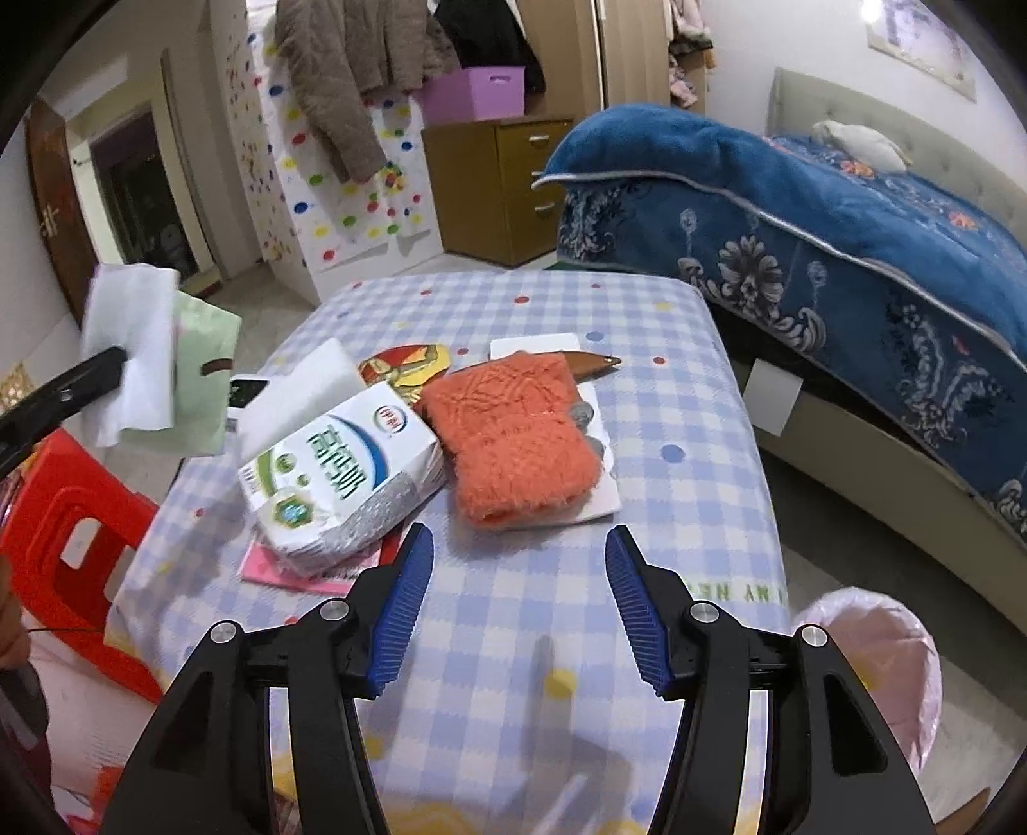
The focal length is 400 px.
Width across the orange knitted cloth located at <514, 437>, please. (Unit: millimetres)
Close to 68 millimetres.

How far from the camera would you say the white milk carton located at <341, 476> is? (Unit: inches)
It's about 7.5 inches away.

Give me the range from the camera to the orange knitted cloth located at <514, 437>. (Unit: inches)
I'd say 7.8 inches.

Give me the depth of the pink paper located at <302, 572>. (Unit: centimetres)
Maybe 17.9 centimetres.

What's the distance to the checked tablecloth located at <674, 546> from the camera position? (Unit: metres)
It's 0.187 metres away.

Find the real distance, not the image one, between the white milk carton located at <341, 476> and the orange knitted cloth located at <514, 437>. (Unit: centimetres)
Straight line: 9.3 centimetres.

